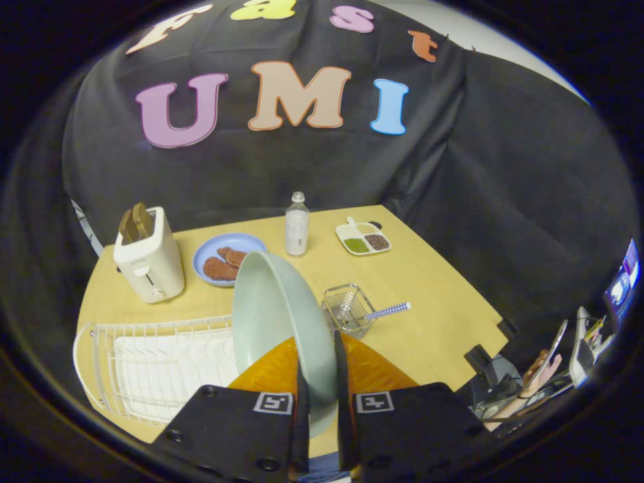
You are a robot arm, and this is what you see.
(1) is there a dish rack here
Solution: Yes.
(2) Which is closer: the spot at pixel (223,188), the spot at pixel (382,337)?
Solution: The spot at pixel (382,337).
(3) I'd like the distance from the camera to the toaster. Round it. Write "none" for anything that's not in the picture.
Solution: 0.33m.
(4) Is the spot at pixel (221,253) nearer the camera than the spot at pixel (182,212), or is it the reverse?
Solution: The spot at pixel (221,253).
